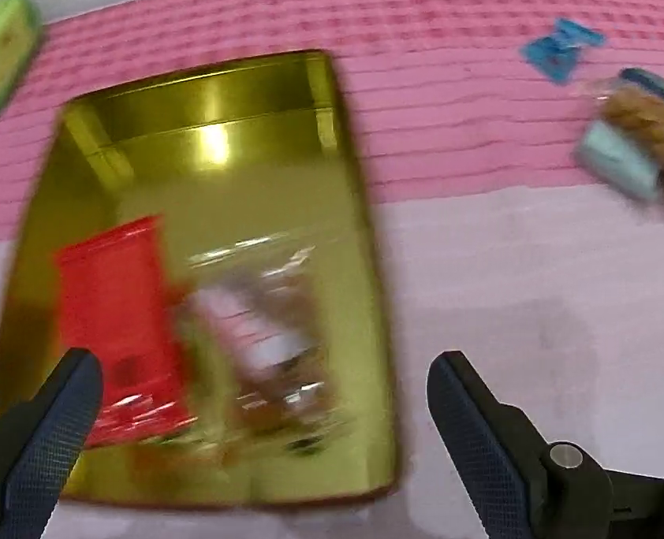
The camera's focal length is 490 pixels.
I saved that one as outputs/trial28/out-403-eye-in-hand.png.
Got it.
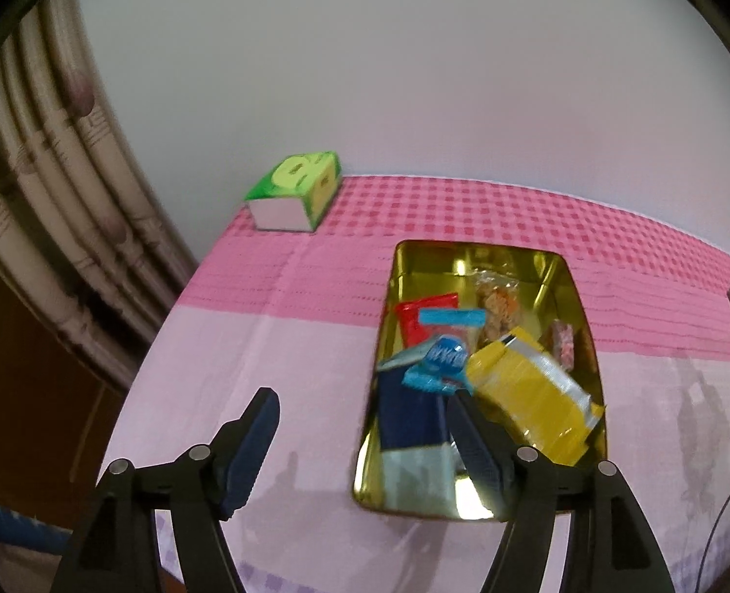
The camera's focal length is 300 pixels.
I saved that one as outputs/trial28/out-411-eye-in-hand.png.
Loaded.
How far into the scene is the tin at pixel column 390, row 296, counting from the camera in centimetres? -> 25.6 centimeters
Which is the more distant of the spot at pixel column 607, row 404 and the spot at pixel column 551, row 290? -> the spot at pixel column 551, row 290
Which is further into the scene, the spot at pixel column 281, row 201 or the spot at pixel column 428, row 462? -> the spot at pixel column 281, row 201
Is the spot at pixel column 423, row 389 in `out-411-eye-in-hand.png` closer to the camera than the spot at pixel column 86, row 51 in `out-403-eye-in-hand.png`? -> yes
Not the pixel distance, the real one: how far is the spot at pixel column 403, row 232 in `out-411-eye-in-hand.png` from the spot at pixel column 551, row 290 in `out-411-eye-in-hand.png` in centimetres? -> 19.3 centimeters
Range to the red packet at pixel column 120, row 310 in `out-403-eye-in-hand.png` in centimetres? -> 19.7 centimeters
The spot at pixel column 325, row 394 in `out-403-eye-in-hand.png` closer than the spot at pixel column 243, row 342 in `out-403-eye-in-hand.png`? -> no
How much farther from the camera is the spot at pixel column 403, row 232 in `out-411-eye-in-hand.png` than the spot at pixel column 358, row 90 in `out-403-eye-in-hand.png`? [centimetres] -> 5.9 centimeters
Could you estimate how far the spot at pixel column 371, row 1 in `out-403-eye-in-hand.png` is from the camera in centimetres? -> 37.1 centimeters
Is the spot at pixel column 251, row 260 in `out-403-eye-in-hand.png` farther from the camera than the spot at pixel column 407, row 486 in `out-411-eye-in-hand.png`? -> yes
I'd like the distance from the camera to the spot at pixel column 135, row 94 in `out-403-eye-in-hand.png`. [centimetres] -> 27.0 centimeters
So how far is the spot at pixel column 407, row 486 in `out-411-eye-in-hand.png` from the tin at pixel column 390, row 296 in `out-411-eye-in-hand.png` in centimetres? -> 15.3 centimeters
